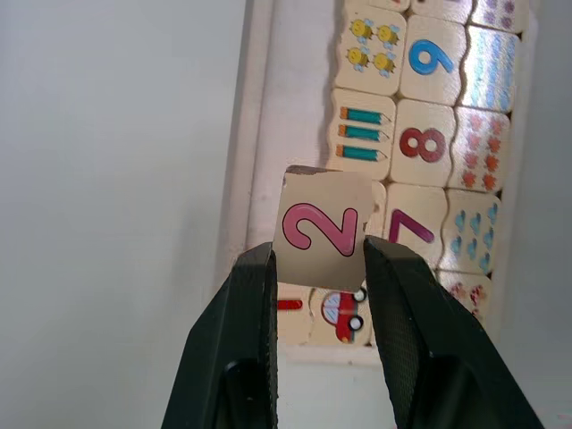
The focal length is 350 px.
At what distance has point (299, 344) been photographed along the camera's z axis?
146 mm

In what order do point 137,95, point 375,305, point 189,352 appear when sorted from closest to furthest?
point 189,352 < point 375,305 < point 137,95

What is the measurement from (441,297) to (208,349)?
0.046 m

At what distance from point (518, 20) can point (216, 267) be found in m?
0.173

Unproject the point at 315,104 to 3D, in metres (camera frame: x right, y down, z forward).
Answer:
(0.012, -0.046, 0.145)

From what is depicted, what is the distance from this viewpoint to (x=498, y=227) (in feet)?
0.519

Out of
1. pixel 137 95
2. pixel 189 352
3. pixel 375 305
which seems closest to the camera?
pixel 189 352

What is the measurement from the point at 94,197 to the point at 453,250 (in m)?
0.151

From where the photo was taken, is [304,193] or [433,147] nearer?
[304,193]

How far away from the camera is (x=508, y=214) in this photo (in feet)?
0.525

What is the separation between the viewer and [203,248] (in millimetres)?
143

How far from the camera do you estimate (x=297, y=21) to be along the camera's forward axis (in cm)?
14.4

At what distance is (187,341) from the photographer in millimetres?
66

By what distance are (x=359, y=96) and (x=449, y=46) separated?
0.046 metres

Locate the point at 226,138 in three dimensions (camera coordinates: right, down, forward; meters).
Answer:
(-0.024, -0.031, 0.142)

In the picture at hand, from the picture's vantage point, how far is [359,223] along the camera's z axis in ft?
0.324

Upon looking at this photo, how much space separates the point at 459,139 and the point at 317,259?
0.097 meters

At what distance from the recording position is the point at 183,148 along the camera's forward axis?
14.1 centimetres

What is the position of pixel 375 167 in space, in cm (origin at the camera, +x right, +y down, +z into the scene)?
(3.8, -2.0, 14.7)

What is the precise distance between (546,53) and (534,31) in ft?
0.039

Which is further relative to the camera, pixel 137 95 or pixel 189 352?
pixel 137 95

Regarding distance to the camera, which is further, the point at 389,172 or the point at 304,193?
the point at 389,172

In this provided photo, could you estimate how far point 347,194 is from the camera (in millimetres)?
99
